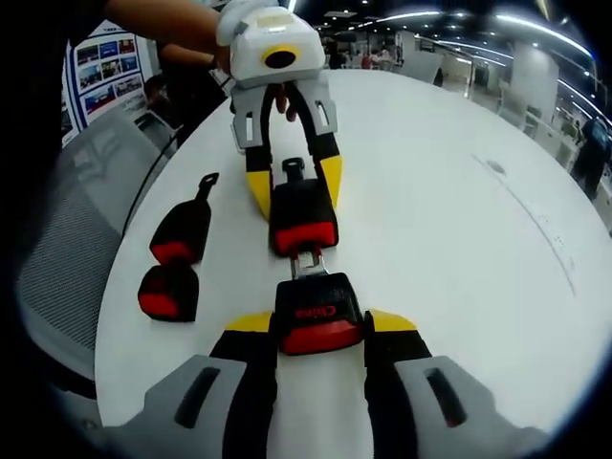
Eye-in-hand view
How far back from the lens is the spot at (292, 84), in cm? 15.1
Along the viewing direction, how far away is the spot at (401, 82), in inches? 27.9
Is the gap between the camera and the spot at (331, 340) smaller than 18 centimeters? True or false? True
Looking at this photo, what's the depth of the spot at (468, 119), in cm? 42.2
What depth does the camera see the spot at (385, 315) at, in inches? 3.8
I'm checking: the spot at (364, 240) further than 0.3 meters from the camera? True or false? False
